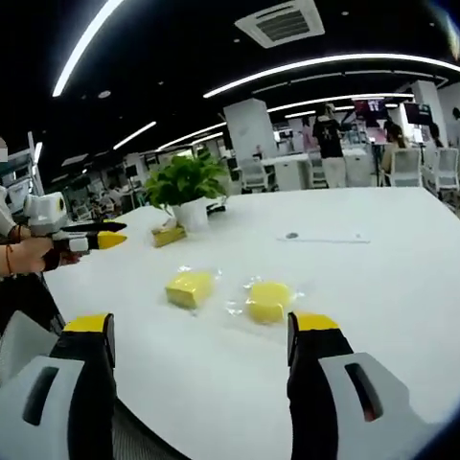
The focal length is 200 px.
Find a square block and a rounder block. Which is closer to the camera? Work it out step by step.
Square block: pixel (189, 287), depth ~ 41.4 cm
Rounder block: pixel (269, 299), depth ~ 31.6 cm
Depths: 31.6 < 41.4
Closer: rounder block
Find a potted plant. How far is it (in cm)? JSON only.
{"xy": [185, 182], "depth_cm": 77.7}
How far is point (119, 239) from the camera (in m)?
0.330
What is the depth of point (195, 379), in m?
0.238
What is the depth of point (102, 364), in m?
0.064
